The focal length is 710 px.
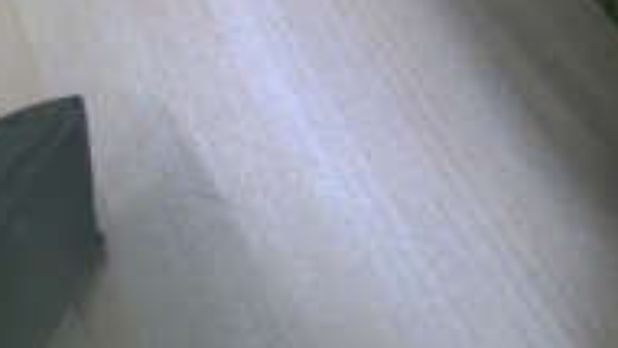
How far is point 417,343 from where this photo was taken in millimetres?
97

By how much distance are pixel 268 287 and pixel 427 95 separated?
0.04 metres

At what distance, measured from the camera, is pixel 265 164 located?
108 mm

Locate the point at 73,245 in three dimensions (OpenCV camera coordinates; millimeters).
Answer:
(-29, 9, 90)

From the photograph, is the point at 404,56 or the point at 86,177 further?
the point at 404,56

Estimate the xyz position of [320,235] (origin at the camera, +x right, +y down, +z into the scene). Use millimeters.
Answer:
(2, 9, 103)

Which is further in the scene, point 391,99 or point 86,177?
point 391,99

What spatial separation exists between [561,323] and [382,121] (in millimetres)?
38

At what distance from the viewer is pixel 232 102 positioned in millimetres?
112

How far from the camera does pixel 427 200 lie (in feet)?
0.34

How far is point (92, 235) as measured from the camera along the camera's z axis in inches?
4.06

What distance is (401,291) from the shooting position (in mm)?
100

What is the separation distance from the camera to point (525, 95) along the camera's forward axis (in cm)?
11.1

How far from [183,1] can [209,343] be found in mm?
57

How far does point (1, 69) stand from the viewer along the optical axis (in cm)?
11.5

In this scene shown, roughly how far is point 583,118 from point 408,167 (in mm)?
29

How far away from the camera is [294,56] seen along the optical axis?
0.376 ft

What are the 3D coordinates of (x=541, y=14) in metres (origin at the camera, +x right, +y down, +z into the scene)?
(0.039, -0.027, 0.117)
